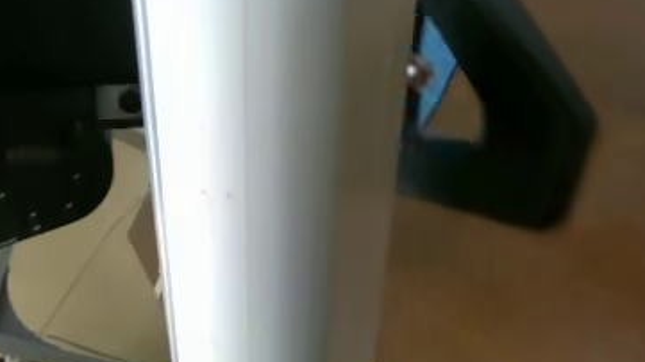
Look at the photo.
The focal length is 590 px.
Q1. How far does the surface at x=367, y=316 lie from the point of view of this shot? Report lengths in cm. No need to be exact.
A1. 7

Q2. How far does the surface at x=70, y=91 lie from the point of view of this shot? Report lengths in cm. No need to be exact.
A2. 12

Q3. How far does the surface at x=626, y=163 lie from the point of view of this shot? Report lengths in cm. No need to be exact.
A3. 35

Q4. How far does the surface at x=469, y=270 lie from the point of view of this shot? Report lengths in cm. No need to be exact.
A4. 40

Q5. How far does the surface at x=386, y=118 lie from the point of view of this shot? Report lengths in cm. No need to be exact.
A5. 6

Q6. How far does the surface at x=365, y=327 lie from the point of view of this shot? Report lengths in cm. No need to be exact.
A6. 7

